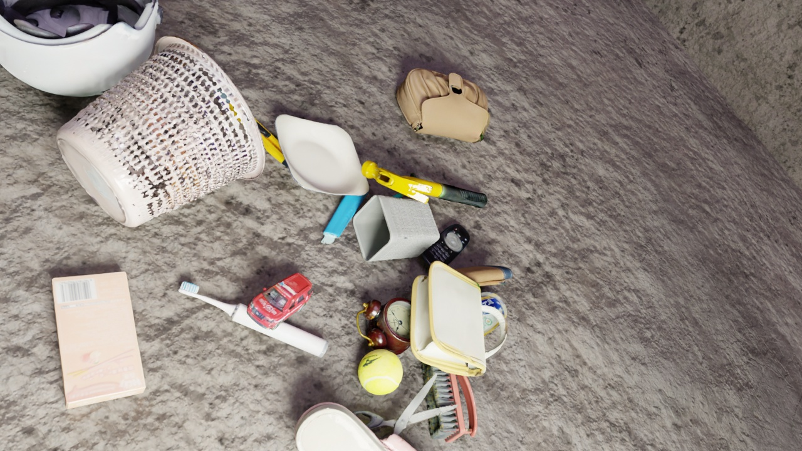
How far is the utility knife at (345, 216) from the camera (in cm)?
99.2
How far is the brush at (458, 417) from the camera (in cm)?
89.1
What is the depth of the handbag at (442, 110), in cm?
122.3
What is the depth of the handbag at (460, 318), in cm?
90.6
